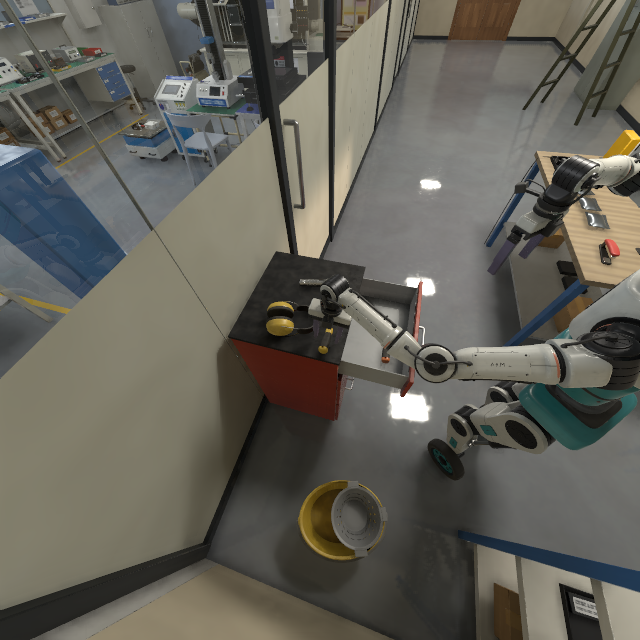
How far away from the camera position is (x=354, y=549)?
1.060 m

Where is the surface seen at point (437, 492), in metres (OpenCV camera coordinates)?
(0.631, 0.926, 1.400)

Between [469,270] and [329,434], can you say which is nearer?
[329,434]

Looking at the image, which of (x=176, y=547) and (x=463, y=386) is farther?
(x=463, y=386)

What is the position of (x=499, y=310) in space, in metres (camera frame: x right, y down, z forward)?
(1.418, -0.075, 2.061)

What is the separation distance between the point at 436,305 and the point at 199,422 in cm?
185.8

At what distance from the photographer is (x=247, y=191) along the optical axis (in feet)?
3.250

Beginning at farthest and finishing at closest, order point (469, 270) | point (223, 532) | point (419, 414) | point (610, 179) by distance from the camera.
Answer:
1. point (469, 270)
2. point (419, 414)
3. point (223, 532)
4. point (610, 179)

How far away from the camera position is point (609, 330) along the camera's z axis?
0.523 m

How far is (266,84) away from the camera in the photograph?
937mm

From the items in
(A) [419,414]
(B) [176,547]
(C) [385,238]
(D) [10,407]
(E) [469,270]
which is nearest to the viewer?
(D) [10,407]

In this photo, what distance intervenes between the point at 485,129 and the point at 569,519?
4.886 meters

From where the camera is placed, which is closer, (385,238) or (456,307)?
(456,307)

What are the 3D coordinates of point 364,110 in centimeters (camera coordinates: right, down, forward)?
(49.5, -232.8, 289.8)

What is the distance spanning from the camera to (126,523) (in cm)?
75.2

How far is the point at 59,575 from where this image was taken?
58.8 centimetres

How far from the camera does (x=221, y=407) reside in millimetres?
1157

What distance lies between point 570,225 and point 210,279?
1.813 m

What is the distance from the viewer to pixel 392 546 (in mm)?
1281

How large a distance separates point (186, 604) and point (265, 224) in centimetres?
140.9

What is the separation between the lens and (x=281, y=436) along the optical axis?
1.583 metres

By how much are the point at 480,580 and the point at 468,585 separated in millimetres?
127

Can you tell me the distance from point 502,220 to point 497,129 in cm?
287.6
